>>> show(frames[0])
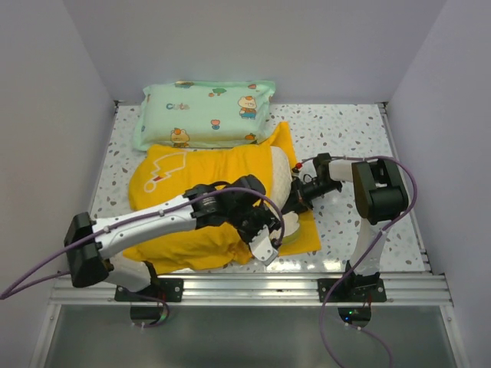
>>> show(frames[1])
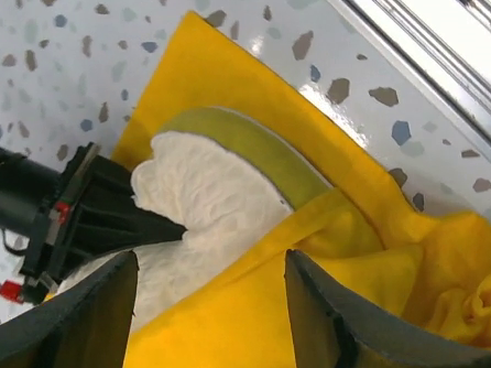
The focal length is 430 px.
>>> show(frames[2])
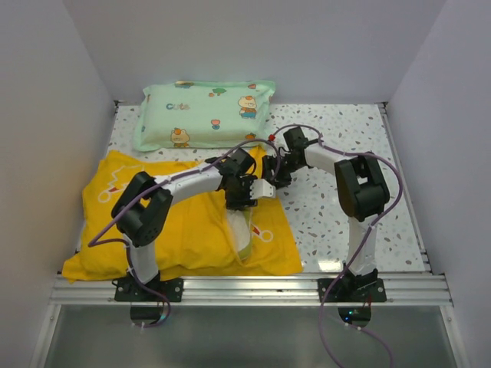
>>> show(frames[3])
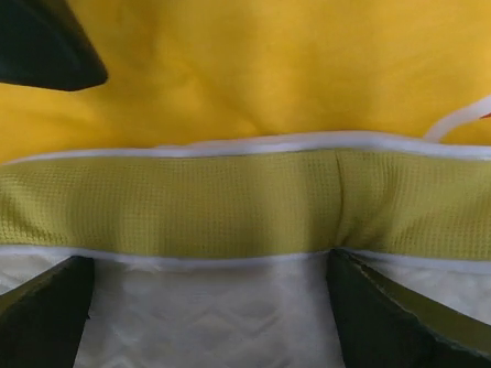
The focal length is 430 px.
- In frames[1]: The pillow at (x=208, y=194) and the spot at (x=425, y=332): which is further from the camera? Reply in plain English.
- Between the spot at (x=425, y=332) and the pillow at (x=208, y=194), the one that lies farther from the camera is the pillow at (x=208, y=194).
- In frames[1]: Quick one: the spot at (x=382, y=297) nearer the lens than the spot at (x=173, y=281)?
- yes
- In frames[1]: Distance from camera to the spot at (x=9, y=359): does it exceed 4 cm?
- yes
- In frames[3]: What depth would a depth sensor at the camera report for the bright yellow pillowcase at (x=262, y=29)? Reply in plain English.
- The distance between the lens and the bright yellow pillowcase at (x=262, y=29) is 14 cm.
